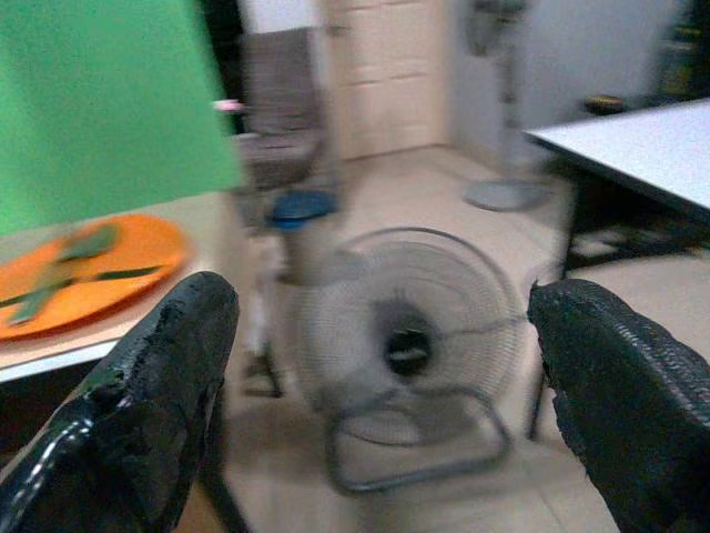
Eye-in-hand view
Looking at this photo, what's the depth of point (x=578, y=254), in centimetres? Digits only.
71.2
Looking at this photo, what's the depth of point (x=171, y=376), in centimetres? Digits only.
7.0
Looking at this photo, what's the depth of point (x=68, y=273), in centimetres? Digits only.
48.9
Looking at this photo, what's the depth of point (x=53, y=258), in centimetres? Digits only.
53.3
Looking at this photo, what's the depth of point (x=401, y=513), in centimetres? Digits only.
89.3
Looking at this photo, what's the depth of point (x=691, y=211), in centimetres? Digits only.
43.8
